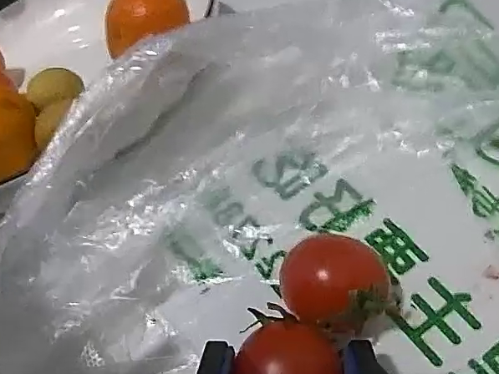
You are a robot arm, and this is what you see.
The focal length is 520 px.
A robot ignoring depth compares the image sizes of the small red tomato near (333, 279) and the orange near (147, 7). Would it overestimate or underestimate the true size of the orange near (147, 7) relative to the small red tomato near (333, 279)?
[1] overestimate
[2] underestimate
2
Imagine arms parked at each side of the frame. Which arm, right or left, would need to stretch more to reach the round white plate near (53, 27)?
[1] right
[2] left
1
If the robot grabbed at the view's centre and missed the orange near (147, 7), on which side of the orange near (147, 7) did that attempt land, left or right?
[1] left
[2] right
2
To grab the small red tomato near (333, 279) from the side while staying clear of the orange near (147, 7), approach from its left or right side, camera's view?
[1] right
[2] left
1
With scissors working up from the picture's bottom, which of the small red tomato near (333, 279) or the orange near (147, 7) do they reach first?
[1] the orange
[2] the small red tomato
2
